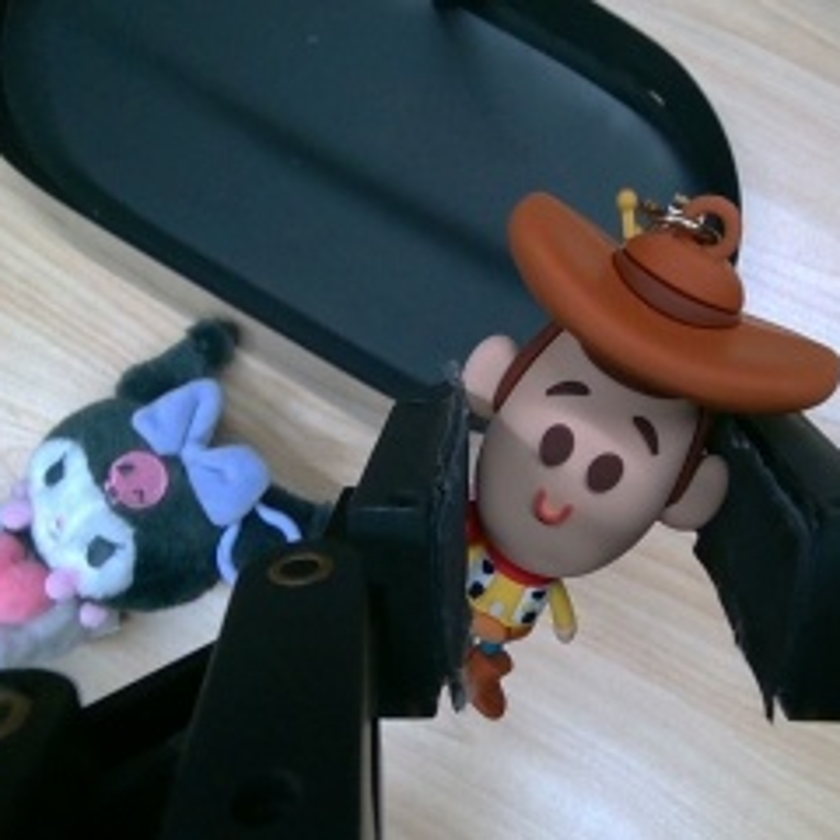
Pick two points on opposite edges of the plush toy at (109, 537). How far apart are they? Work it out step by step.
True span ≈ 6.5 cm
Endpoints: (49, 436), (151, 608)
Apparent span = √((151 - 49)² + (608 - 436)²) = 200 px
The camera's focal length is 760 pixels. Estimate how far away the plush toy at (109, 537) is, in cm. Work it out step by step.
Depth = focal length × true span / apparent span = 760 × 6.5 / 200 = 24.7 cm
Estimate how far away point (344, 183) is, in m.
0.287
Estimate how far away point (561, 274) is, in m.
0.083
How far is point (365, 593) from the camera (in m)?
0.069
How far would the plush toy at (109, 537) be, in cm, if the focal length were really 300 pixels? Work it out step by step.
Depth = focal length × true span / apparent span = 300 × 6.5 / 200 = 9.8 cm
